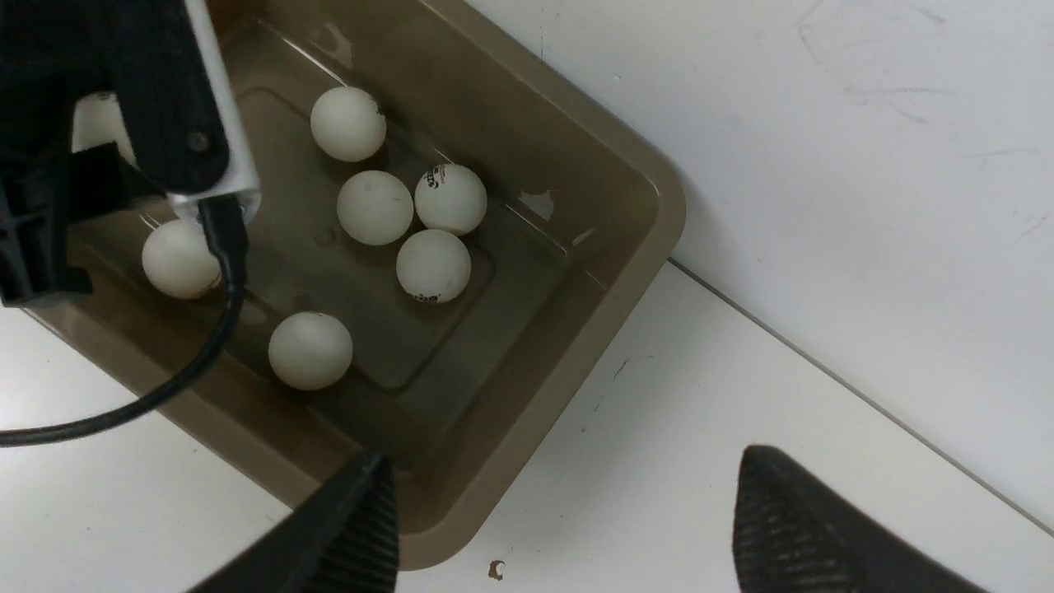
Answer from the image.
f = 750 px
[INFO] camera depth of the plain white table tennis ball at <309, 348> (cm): 37.3
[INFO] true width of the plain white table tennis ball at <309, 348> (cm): 4.1
